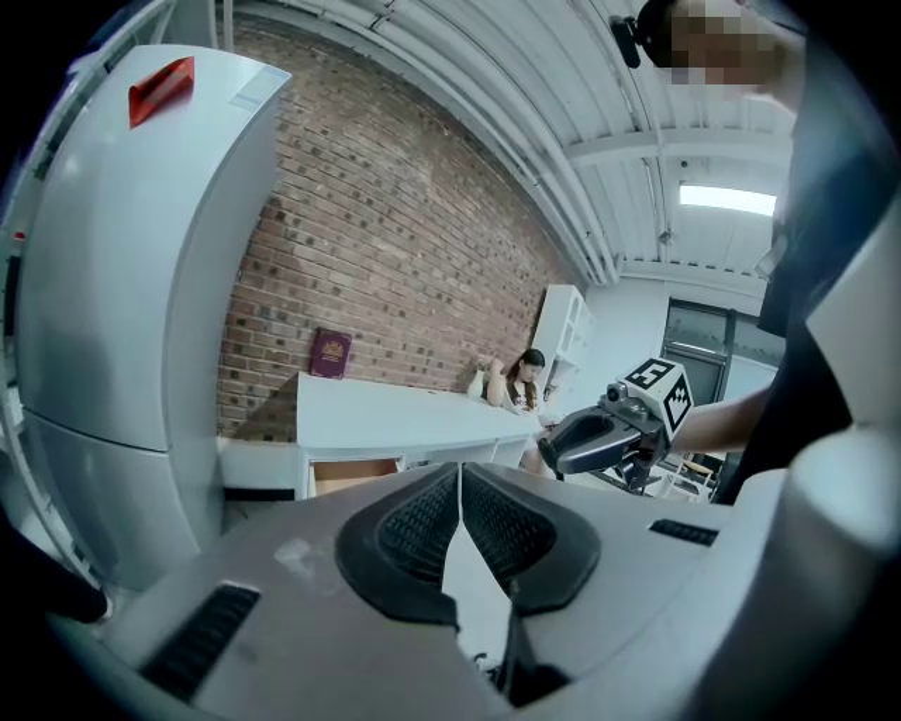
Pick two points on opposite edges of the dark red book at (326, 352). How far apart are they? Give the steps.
Physical span: about 15.5 cm
Edges: (313, 350), (347, 357)
Span in pixels = sqrt((347 - 313)^2 + (357 - 350)^2) = 35 px
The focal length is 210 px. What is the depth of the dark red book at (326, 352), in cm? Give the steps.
Depth = focal length * physical span / span in pixels = 210 * 15.5 / 35 = 93.0 cm
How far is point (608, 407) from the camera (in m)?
0.236
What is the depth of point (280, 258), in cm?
69.9
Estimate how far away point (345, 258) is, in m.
0.874
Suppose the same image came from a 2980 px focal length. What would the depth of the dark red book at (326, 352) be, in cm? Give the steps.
Depth = focal length * physical span / span in pixels = 2980 * 15.5 / 35 = 1319.7 cm
